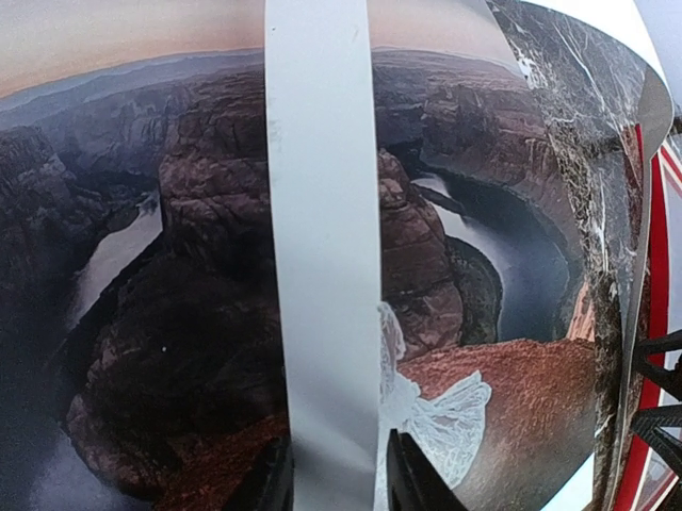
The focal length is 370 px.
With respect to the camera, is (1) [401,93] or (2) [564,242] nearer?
(1) [401,93]

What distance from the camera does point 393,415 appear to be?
0.115m

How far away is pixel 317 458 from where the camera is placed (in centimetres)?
9.7

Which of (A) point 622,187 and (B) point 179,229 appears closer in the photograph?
(B) point 179,229

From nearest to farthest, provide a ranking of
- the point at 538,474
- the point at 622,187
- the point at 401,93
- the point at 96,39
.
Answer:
the point at 96,39 → the point at 401,93 → the point at 538,474 → the point at 622,187

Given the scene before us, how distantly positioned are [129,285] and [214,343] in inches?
1.10

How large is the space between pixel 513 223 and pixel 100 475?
178mm

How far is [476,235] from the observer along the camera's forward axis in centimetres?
13.6

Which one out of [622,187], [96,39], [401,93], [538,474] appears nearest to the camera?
[96,39]

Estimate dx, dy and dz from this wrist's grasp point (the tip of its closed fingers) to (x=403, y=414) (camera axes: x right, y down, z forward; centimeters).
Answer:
(2.2, 0.0, 2.4)

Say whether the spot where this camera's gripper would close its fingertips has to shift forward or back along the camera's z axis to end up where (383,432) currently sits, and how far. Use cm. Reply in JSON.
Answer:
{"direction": "forward", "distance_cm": 2.0}

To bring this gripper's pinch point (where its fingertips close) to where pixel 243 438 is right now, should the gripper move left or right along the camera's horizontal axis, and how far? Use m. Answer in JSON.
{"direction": "left", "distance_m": 0.028}

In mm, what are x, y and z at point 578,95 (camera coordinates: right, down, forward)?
(179, -117, 206)

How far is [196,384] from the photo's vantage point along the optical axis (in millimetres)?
91

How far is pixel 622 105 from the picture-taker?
25.6cm

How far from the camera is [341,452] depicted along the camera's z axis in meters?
0.095

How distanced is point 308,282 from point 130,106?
73 millimetres

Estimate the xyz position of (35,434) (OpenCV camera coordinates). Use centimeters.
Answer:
(-8.2, 4.9, 7.0)

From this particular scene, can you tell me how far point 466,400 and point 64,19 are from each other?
0.199m

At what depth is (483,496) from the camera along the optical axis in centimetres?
13.1

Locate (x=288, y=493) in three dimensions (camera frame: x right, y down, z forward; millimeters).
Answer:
(-11, 61, 80)

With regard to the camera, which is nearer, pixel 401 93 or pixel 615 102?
pixel 401 93

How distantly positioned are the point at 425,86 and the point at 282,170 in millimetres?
75

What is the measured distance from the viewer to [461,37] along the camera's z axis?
5.85 inches

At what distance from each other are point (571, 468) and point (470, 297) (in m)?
0.150

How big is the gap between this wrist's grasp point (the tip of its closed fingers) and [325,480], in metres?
0.016

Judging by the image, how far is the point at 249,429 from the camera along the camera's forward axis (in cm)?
9.6
